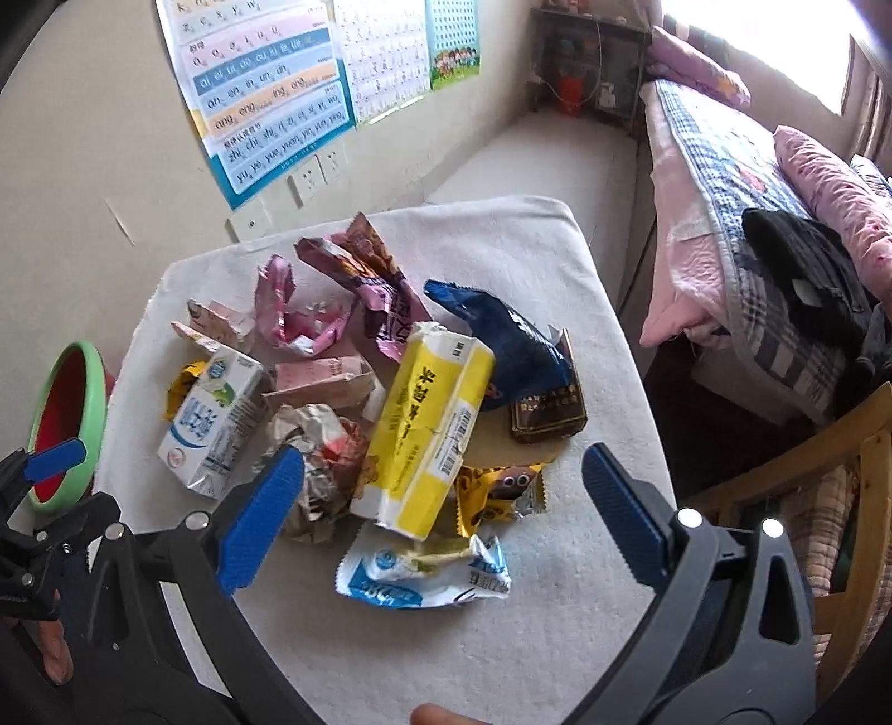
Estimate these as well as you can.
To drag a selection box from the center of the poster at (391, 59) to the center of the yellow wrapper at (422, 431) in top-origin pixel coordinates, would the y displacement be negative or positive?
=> positive
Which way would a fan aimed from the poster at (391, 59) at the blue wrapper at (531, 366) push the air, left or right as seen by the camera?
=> right
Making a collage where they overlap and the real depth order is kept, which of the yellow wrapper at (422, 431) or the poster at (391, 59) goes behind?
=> the poster
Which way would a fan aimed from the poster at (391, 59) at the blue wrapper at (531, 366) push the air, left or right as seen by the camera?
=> right
